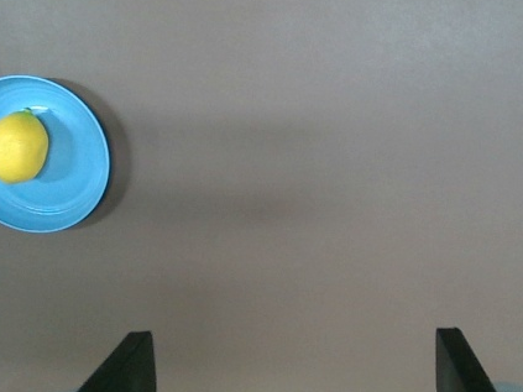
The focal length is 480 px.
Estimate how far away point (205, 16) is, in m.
0.574
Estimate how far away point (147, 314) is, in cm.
65.8
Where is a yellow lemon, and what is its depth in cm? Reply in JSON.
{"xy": [15, 145], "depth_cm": 54.6}
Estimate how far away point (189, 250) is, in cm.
63.6
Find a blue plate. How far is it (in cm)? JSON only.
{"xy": [76, 173], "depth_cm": 60.6}
